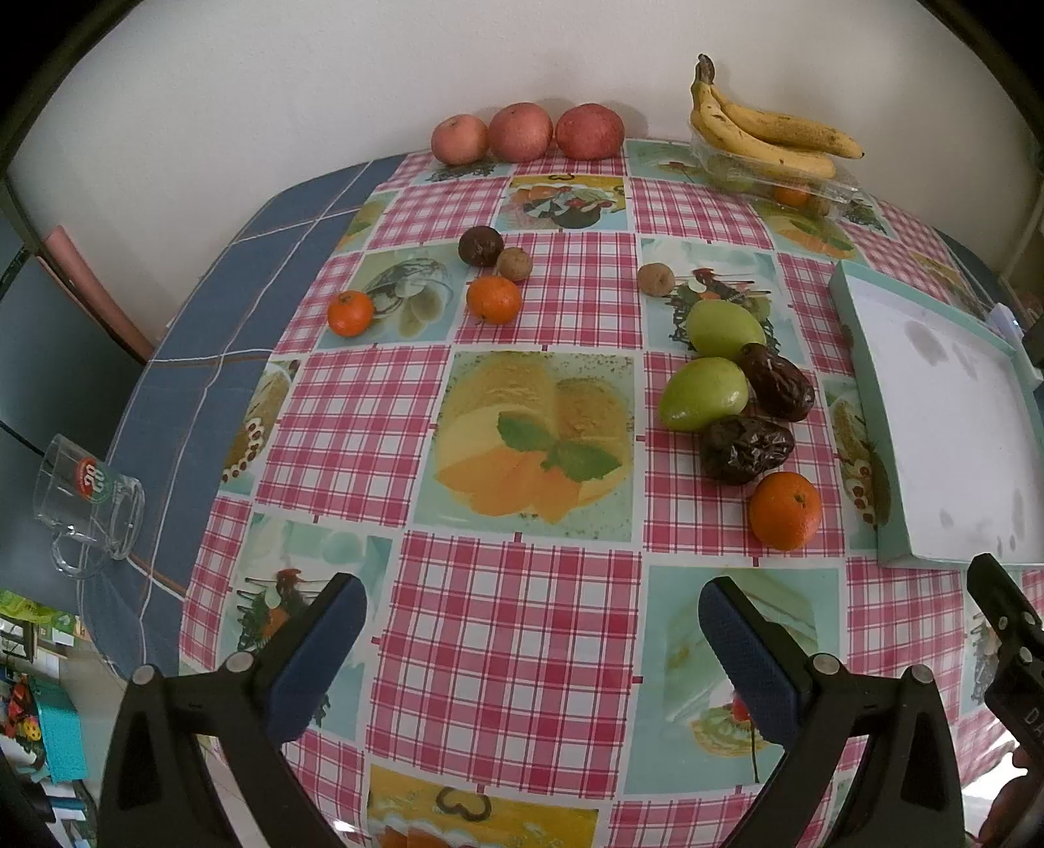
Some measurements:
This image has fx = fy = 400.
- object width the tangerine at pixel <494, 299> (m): 0.03
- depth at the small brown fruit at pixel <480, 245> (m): 0.26
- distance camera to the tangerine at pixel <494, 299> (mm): 232
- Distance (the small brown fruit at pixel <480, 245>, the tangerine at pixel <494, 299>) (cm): 7
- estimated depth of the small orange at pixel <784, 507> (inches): 6
